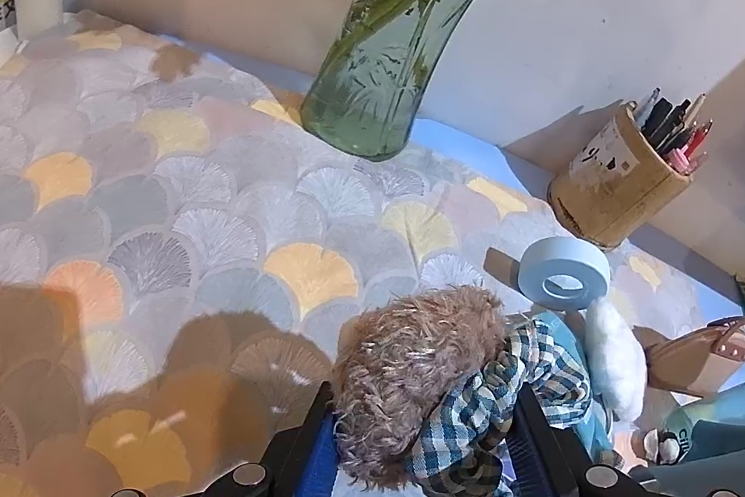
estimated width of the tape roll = 2.5in.
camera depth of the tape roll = 11.2in.
